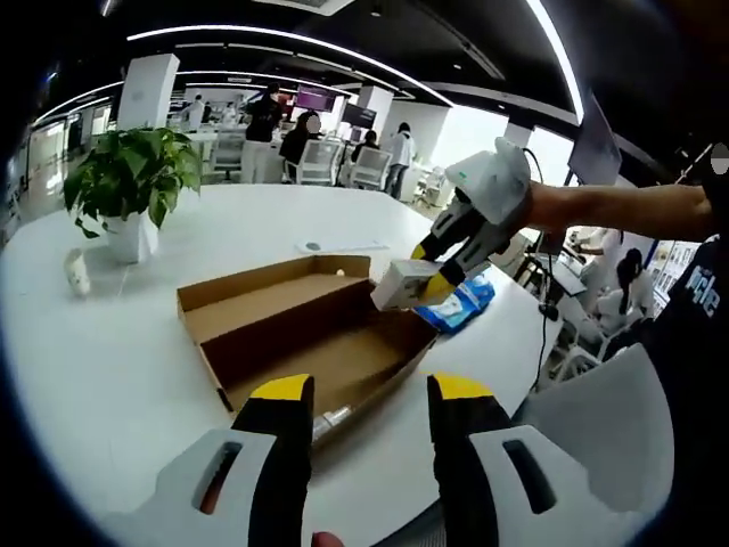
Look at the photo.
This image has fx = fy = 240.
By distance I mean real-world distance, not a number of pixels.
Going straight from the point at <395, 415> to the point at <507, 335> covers 38.6 cm.
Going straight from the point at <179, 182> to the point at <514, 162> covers 61.5 cm.
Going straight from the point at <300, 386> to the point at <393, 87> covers 700.1 cm.
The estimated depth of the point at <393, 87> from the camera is 501.7 cm.
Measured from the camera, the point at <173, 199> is 35.2 cm away.
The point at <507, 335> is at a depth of 52.7 cm.
